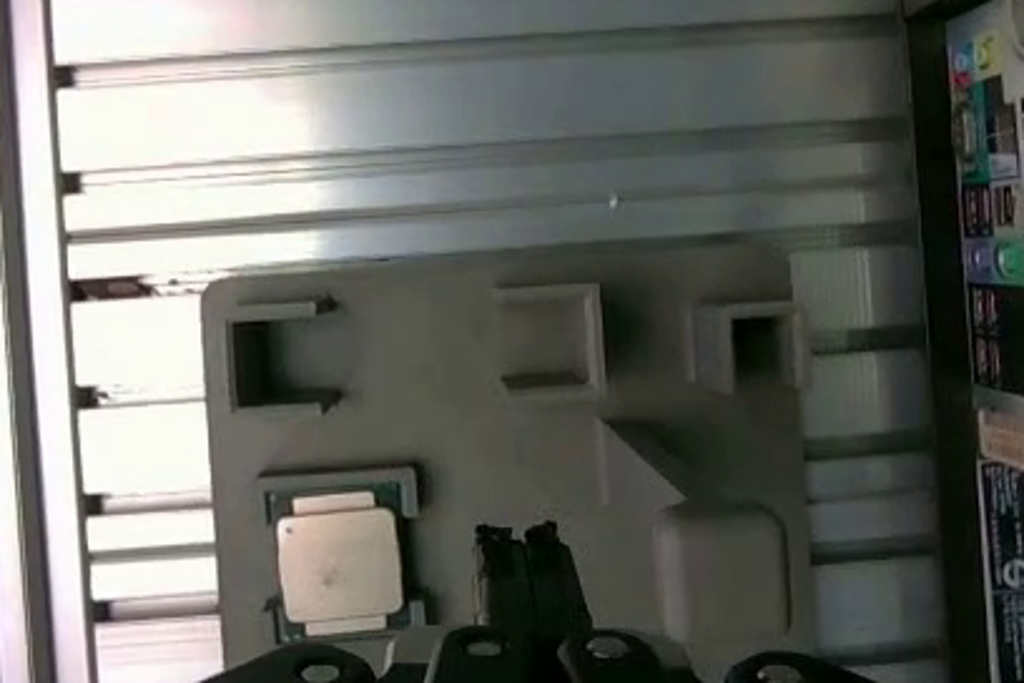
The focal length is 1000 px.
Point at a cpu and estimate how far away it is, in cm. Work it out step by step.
Pixel: (340, 571)
Endpoints: (281, 578), (403, 566)
Span in pixels = sqrt((403 - 281)^2 + (578 - 566)^2) = 123 px
Real span ≈ 4.3 cm
Depth = focal length * real span / span in pixels = 1000 * 4.3 / 123 = 35.0 cm
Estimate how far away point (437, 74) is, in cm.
37.0
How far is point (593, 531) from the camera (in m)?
0.364
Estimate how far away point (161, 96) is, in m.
0.368
